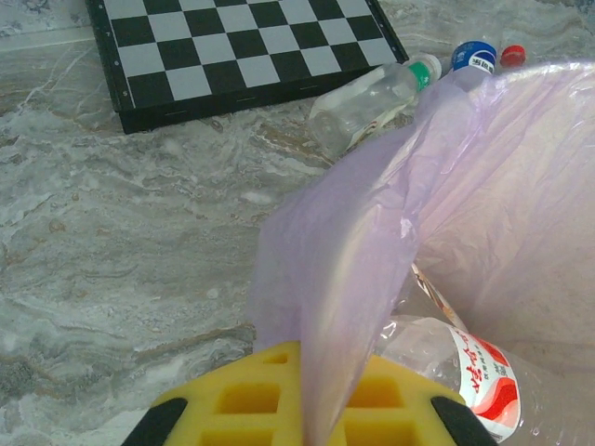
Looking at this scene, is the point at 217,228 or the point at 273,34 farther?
the point at 273,34

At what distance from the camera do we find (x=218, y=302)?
1.192 ft

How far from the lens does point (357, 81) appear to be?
0.42 m

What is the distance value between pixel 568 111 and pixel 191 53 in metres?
0.38

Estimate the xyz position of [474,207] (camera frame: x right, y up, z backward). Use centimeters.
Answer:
(9.4, 0.9, -19.9)

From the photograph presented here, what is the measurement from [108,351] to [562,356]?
0.37 m

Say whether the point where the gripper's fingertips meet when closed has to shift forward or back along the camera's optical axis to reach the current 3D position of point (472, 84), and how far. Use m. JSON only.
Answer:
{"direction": "forward", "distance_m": 0.023}

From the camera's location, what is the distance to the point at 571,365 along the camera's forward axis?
244 millimetres

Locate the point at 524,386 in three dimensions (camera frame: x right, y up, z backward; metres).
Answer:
(0.138, -0.102, -0.224)

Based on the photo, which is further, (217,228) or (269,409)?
(217,228)

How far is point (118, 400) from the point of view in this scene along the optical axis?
31.9 cm

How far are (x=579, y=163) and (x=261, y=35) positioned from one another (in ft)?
1.23

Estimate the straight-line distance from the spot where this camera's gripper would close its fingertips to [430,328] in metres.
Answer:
0.13

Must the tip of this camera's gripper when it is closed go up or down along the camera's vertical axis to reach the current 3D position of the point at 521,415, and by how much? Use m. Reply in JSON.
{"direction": "down", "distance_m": 0.080}

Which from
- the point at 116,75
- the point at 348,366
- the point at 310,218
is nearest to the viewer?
the point at 348,366

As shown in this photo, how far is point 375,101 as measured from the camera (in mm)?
422

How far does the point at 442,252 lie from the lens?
0.769ft

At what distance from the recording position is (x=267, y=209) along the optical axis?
1.332 ft

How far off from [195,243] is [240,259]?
49 mm

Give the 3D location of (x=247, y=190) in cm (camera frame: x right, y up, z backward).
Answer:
(-6.1, 3.8, -40.9)

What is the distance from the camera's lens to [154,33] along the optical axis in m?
0.41

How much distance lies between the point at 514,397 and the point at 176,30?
1.524ft

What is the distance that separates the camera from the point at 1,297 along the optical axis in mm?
327

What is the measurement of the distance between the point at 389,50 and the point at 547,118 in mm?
365

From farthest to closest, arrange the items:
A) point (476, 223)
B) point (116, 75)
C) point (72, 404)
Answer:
point (116, 75)
point (72, 404)
point (476, 223)

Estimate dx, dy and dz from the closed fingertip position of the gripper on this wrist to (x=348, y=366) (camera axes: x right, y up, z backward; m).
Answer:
(0.007, 0.008, 0.025)

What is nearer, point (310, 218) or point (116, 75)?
point (310, 218)
